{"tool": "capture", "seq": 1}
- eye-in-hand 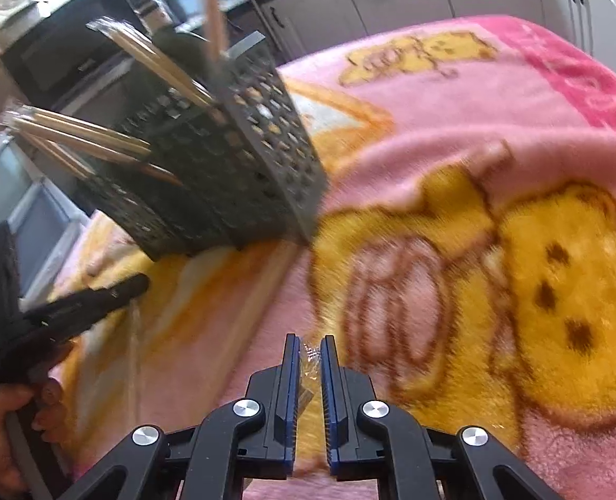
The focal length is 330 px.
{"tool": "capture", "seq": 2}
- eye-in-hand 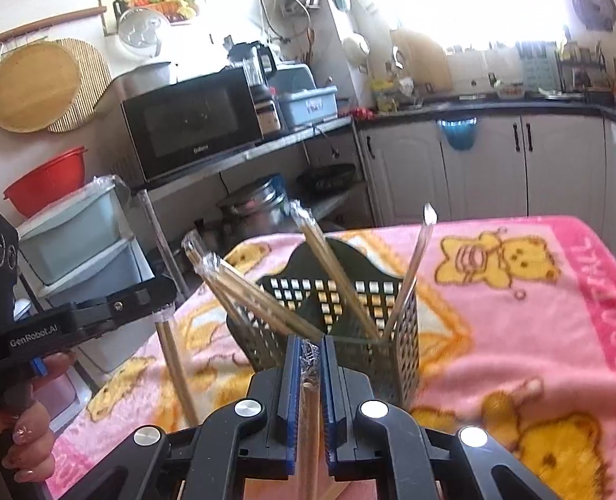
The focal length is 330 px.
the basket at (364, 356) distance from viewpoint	24.6 centimeters.
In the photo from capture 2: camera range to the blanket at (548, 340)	28.2 centimeters.
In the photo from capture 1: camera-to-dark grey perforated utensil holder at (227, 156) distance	17.0 centimeters.
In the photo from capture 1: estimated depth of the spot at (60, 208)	69.4 centimeters.
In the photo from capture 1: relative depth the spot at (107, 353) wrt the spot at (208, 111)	8.6 centimeters.
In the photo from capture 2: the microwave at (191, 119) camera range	85.4 centimeters.
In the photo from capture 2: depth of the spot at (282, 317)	28.1 centimeters.
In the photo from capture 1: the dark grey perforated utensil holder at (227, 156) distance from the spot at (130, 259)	21.4 centimeters.
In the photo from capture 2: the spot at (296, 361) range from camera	10.2 centimeters.
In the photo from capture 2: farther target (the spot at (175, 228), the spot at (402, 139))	The spot at (402, 139).
